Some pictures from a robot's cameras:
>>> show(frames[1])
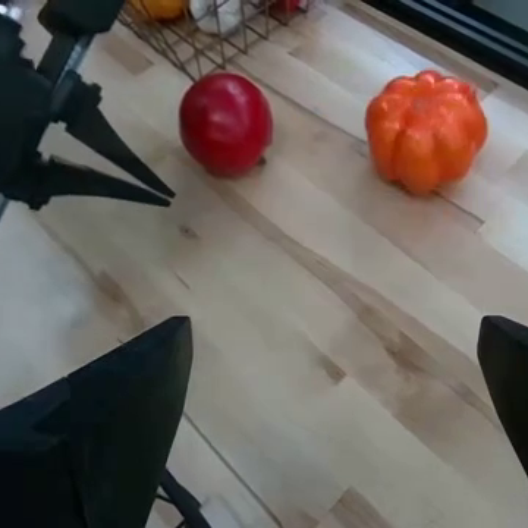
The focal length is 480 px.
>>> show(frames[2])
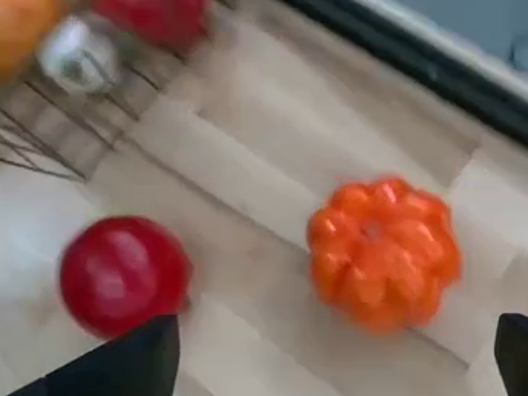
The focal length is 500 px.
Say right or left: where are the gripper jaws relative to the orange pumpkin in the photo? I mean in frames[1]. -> left
